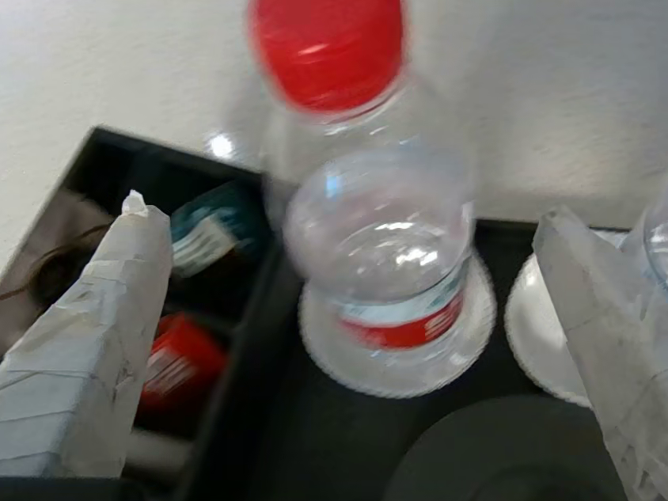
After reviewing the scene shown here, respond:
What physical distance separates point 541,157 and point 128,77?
0.315 m

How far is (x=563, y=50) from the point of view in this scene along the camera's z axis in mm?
338

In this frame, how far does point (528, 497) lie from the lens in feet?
0.655

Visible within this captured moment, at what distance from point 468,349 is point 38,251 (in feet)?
0.684

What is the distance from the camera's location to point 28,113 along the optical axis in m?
0.401

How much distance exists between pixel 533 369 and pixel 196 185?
7.06 inches

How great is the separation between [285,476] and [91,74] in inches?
13.97

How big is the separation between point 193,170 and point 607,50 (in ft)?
0.899

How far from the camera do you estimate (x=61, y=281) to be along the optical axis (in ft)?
0.783

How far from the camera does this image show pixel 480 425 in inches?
8.58

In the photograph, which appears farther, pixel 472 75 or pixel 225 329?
pixel 472 75

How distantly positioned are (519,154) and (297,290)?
15.7cm

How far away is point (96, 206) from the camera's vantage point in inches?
9.96

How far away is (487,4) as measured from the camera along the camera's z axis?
371 mm

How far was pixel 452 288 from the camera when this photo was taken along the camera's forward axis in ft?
0.542

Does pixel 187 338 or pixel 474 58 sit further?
pixel 474 58

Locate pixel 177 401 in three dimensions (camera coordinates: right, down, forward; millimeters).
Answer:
(-75, 73, 238)

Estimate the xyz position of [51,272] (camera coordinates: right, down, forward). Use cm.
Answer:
(-13.7, 1.1, 23.8)

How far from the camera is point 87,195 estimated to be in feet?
0.819

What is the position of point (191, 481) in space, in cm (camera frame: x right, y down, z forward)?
(-5.7, 9.1, 19.5)
